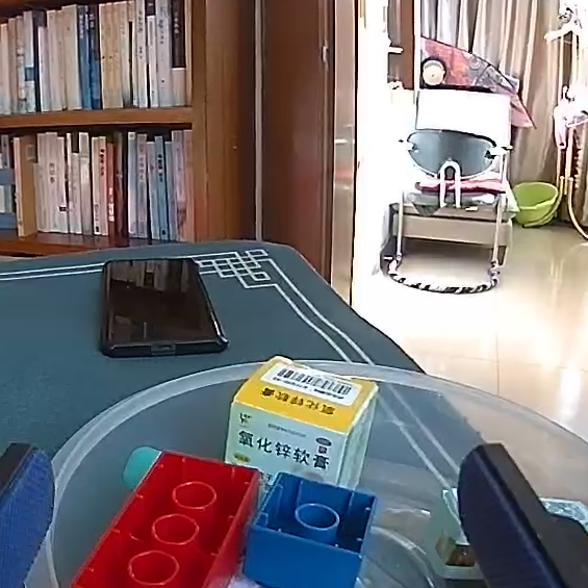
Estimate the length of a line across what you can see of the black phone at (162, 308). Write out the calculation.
Actual size ~ 7.7 cm
Endpoints: (100, 308), (213, 308)
Size in pixels = 213 - 100 = 113 px
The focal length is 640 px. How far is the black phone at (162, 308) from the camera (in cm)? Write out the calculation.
Distance from the camera = focal length * actual size / size in pixels = 640 * 7.7 / 113 = 43.6 cm
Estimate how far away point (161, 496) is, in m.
0.176
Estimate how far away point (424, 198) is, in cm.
299.7
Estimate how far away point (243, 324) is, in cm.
42.7
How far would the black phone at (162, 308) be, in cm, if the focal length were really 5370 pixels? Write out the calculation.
Distance from the camera = focal length * actual size / size in pixels = 5370 * 7.7 / 113 = 365.9 cm
